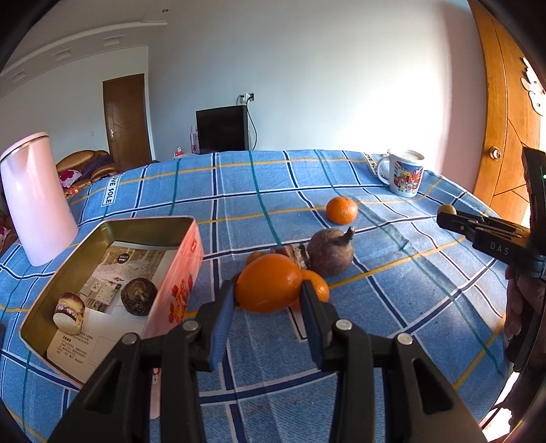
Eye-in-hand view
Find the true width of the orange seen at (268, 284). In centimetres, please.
Approx. 3.7 cm

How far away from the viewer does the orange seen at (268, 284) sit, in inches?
Approx. 4.4 in

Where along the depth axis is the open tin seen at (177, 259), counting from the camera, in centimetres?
Approx. 16.2 cm

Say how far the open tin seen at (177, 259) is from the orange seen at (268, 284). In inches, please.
Approx. 3.6 in

